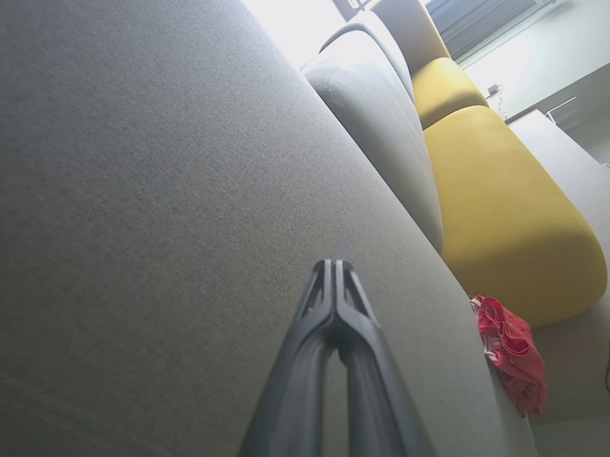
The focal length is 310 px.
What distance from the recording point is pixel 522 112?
5.598ft

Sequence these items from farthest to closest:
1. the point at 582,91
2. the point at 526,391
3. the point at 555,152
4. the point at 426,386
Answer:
the point at 582,91 > the point at 555,152 > the point at 526,391 > the point at 426,386

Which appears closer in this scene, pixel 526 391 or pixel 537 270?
pixel 526 391

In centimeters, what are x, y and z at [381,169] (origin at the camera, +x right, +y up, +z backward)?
(17.6, 13.6, -70.4)

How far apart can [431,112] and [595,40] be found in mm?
1143

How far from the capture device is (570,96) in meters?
1.593

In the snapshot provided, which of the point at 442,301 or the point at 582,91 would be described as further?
the point at 582,91

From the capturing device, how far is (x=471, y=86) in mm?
1712

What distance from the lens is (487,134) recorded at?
4.025ft

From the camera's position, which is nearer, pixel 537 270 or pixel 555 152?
pixel 537 270

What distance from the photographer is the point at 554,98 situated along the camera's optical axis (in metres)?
1.624

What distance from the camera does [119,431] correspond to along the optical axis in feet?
0.453

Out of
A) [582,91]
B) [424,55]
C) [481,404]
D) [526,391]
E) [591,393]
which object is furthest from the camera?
[424,55]

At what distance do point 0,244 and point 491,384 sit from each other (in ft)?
1.908

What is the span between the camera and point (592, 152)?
1.462 m

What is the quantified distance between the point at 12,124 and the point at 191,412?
0.160 m

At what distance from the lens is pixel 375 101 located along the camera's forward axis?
0.789 meters

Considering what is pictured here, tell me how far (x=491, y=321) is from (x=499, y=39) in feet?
10.901

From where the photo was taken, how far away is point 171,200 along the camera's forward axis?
0.610 feet

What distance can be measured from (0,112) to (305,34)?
212.1cm

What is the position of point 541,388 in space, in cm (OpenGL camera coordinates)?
(42.2, -28.8, -49.7)

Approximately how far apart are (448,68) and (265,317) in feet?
8.162

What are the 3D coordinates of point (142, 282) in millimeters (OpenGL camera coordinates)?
(-81, -27, -160)
